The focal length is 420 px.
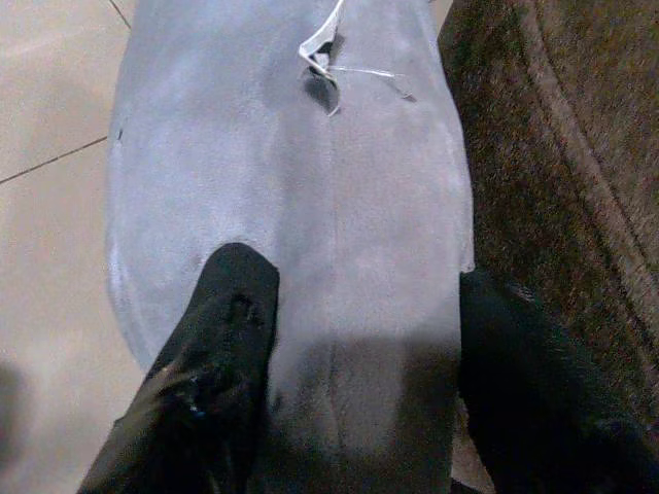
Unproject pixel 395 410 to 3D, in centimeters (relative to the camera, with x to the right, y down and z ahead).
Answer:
(1.1, 2.8, 6.9)

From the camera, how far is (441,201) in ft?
0.277

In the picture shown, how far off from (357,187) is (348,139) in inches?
0.47

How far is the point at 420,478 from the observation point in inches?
2.74

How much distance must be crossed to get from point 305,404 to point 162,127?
9.3 cm

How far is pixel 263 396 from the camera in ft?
0.231

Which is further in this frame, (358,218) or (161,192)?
(161,192)

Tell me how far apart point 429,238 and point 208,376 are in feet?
0.151

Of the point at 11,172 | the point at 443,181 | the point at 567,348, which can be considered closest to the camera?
the point at 567,348

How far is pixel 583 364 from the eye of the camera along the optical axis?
6.3cm

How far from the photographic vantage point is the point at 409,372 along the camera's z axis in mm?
70

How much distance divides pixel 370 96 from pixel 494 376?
0.062 m

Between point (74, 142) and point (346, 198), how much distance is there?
0.548 meters

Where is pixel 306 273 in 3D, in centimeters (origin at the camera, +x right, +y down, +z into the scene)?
(-0.5, 0.6, 7.8)

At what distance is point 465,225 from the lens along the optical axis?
0.085m

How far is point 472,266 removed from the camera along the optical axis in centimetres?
8.4

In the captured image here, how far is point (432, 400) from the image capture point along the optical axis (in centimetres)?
6.9

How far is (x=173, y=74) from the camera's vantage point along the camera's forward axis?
13.0 centimetres

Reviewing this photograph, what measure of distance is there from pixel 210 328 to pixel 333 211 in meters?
0.031

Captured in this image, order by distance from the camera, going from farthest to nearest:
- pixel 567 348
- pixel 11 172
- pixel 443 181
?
1. pixel 11 172
2. pixel 443 181
3. pixel 567 348

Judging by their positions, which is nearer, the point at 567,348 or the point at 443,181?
the point at 567,348

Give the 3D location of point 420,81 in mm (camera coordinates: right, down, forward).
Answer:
(21, -39, 100)
